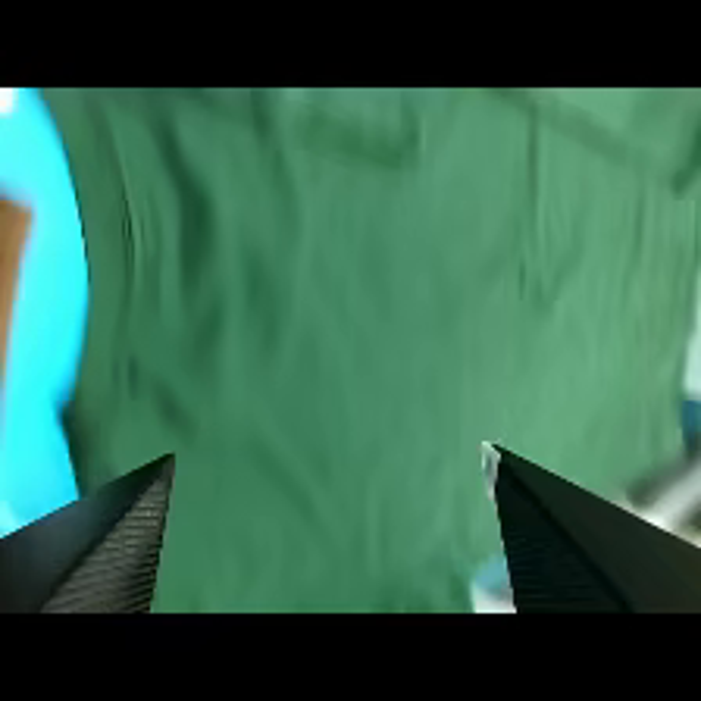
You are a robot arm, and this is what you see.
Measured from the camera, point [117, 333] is 32 cm away.
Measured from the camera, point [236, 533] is 40 cm away.
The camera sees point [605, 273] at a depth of 63 cm.
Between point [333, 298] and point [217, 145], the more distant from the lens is point [333, 298].
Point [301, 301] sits 39 cm from the camera.
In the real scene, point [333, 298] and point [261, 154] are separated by 9 cm, point to point.
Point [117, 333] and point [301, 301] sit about 11 cm from each other.
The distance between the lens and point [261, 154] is 36 cm.
